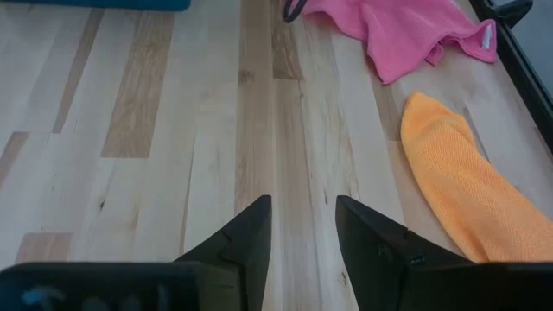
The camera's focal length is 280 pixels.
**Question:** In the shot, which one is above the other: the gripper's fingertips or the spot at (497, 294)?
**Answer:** The gripper's fingertips.

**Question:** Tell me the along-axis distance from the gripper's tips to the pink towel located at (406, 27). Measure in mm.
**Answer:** 356 millimeters.

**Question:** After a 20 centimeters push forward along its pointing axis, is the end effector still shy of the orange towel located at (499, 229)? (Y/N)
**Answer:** N.

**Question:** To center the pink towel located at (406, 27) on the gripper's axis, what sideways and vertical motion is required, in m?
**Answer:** Right 0.178 meters and up 0.091 meters.

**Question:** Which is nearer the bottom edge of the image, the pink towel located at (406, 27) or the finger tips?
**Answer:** The finger tips.

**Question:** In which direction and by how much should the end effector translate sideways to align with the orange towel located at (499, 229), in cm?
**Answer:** Right 19.3 centimeters.

